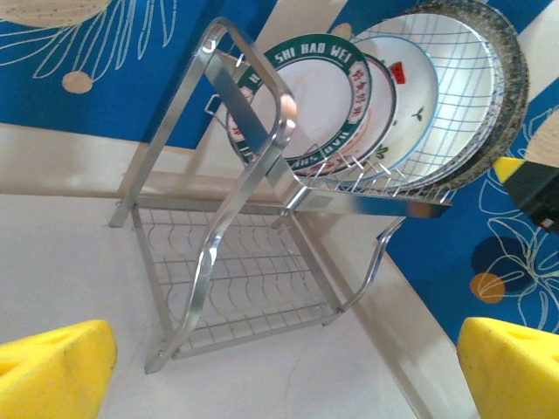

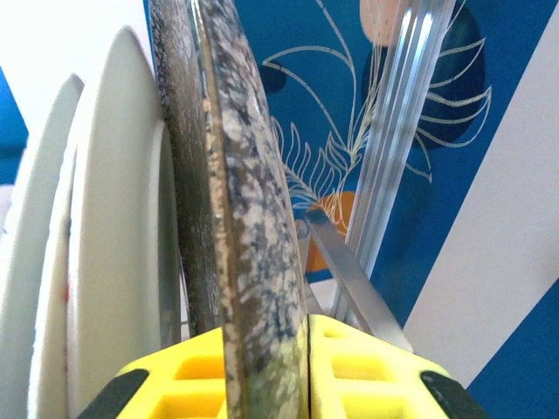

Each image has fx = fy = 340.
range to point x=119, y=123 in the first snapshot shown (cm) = 55.1
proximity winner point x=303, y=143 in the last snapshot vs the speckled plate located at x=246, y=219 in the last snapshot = speckled plate located at x=246, y=219 in the last snapshot
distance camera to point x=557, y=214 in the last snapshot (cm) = 27.4
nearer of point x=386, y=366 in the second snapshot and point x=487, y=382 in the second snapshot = point x=386, y=366 in the second snapshot
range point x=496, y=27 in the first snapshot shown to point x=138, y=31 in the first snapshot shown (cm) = 46.0
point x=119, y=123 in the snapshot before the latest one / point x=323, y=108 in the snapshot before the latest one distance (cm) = 35.0
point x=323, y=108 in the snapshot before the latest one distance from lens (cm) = 38.3
